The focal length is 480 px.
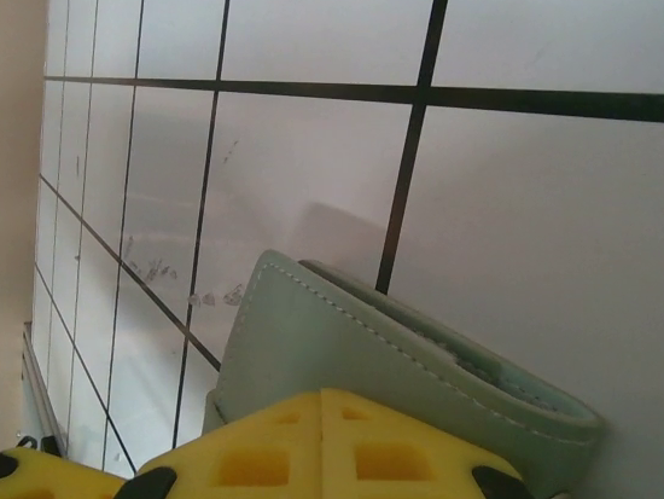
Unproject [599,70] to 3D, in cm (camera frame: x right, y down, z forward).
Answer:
(4.2, -2.8, 7.5)

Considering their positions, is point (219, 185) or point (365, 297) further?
point (219, 185)

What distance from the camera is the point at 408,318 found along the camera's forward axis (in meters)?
0.101

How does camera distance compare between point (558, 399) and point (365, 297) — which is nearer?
point (558, 399)

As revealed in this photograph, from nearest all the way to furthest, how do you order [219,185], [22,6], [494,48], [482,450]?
1. [482,450]
2. [494,48]
3. [219,185]
4. [22,6]

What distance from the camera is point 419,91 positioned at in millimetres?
102

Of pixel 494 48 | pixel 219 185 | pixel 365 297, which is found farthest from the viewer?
pixel 219 185

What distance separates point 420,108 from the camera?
0.102 meters

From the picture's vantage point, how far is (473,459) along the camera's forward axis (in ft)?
0.214

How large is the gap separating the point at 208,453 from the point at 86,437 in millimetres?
331

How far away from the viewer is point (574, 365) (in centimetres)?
7.9

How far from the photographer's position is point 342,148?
0.398ft

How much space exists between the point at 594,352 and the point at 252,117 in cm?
11.9

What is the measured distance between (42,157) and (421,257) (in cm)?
50.2

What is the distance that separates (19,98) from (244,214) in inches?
18.52

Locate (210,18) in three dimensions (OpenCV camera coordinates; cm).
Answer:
(-4.7, -8.8, 17.9)

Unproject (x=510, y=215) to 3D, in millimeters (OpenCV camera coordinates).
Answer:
(32, -6, 87)

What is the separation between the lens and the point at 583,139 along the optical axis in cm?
7.7

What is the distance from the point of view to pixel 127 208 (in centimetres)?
25.9

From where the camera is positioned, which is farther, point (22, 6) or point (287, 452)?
point (22, 6)

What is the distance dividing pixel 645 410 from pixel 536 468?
18 mm

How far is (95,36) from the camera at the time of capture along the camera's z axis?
1.019ft

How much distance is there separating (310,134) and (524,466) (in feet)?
0.308
